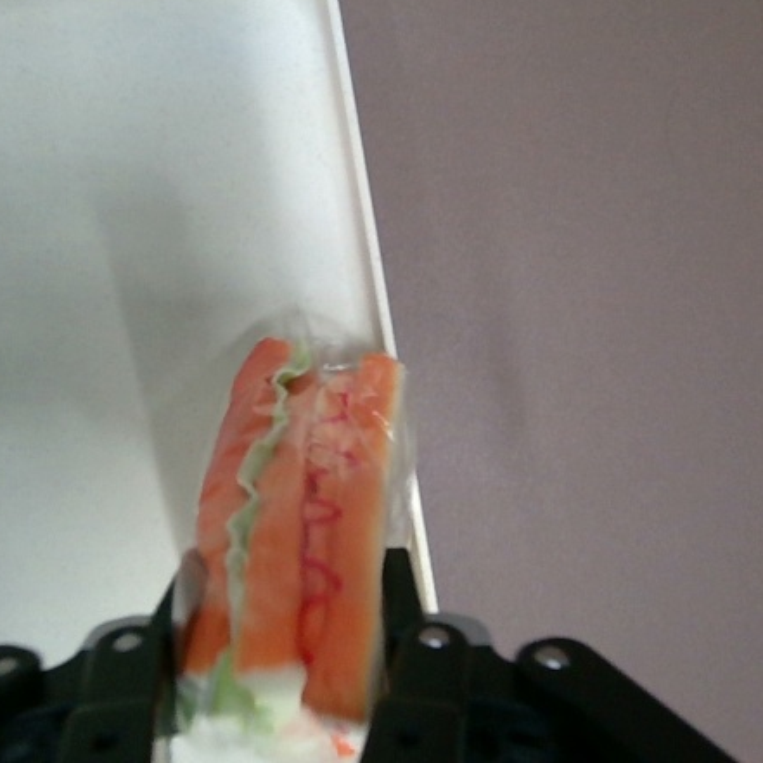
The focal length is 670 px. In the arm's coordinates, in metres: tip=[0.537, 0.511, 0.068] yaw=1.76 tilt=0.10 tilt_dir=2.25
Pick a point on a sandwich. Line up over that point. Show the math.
Sandwich: pixel (298, 512)
Where the gripper would land: (303, 577)
Gap right in the image: about 0.000 m
Gap up in the image: about 0.021 m
Image right, in the arm's axes = (cos(yaw), sin(yaw)) = (cos(1.76), sin(1.76)) = (-0.188, 0.982)
Image up, in the arm's axes = (-sin(yaw), cos(yaw)) = (-0.982, -0.188)
Move = gap right * image right + gap up * image up = 0.000 * (-0.188, 0.982) + 0.021 * (-0.982, -0.188) = (-0.021, -0.004) m
New position = tip + move = (0.537, 0.511) + (-0.021, -0.004) = (0.516, 0.507) m
Distance to move = sqrt((-0.021)^2 + (-0.004)^2) = 0.021 m
Lined up before moving (within 0.02 m)? 0.021 >= 0.02, so no
